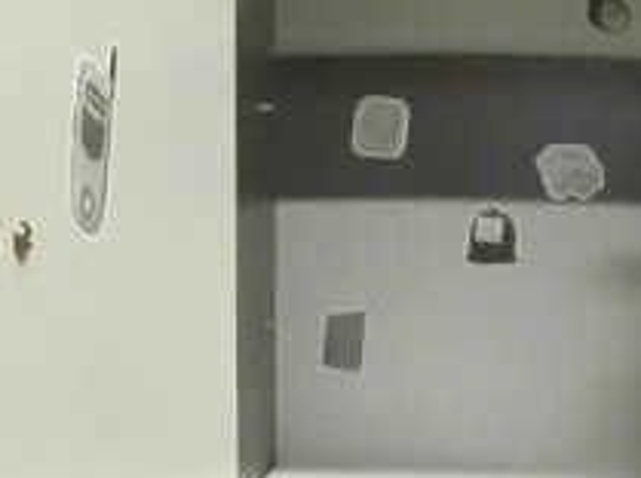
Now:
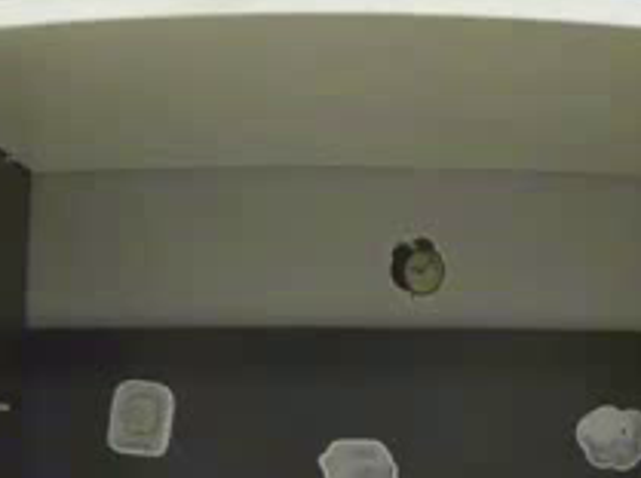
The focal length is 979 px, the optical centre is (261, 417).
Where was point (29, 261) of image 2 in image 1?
[277, 3]
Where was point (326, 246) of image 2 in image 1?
out of view
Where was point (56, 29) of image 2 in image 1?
out of view
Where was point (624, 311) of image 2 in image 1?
out of view
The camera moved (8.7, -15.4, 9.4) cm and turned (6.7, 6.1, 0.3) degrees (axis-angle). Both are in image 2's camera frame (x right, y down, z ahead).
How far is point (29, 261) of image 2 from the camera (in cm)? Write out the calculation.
In image 1: (277, 3)
Lens distortion: too large to triangulate
Estimated depth ≈ 60.4 cm
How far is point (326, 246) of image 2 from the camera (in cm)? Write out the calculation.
In image 1: out of view, so can't triangulate
Estimated depth ≈ 60.0 cm
